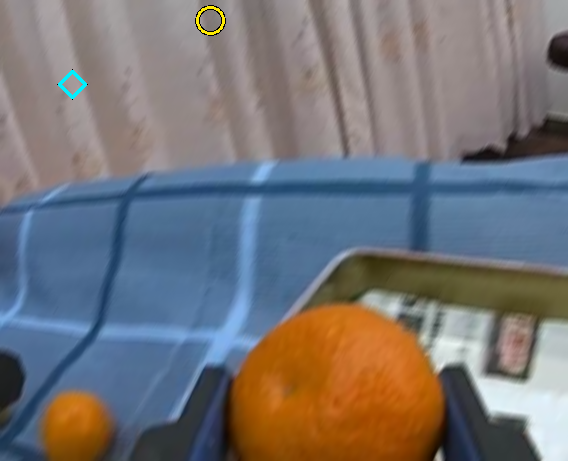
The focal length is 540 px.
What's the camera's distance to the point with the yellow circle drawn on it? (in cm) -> 123.3
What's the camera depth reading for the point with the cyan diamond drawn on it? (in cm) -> 102.2
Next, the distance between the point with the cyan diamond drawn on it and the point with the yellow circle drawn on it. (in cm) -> 38.8
